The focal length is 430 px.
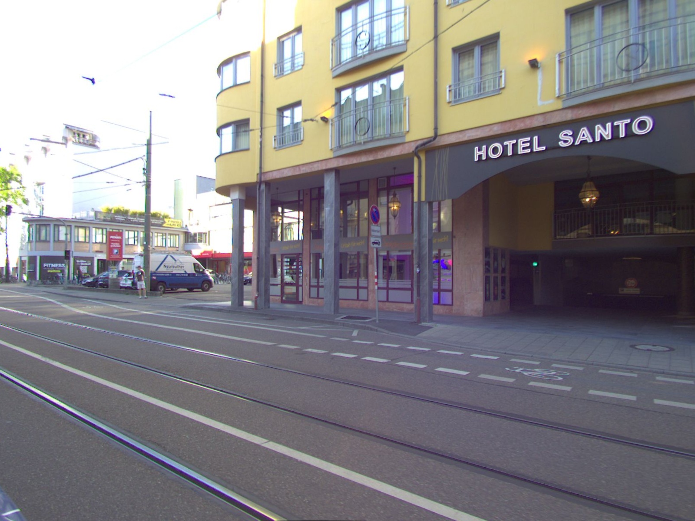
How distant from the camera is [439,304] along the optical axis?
15.4 m

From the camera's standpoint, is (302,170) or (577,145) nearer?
(577,145)

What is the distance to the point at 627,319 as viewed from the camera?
13.8 meters

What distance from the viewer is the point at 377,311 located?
52.8ft

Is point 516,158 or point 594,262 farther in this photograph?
point 594,262

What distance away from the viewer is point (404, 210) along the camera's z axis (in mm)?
16512

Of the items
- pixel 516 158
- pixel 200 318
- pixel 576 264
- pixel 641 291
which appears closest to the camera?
pixel 516 158

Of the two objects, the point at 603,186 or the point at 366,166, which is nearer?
the point at 366,166

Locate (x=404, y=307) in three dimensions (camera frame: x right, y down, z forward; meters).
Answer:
(2.10, 1.70, 16.29)

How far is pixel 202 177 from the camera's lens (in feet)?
184

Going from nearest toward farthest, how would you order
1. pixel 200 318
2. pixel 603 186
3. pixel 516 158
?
pixel 516 158 → pixel 200 318 → pixel 603 186

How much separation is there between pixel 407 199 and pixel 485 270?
3863mm

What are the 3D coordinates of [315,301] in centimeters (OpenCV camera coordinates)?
(-142, 177, 1889)

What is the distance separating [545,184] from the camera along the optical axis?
17.4 m

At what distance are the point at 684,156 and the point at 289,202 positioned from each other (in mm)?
14303

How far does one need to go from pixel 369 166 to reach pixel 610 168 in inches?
324

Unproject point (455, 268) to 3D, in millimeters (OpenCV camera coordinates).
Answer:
(4340, 343, 17953)

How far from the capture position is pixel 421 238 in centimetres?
1288

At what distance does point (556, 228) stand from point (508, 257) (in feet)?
7.76

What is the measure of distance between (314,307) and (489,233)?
24.1 ft

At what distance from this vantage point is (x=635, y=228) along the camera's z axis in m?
15.6

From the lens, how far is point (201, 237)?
52.8 m

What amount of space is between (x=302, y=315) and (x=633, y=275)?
74.4 feet
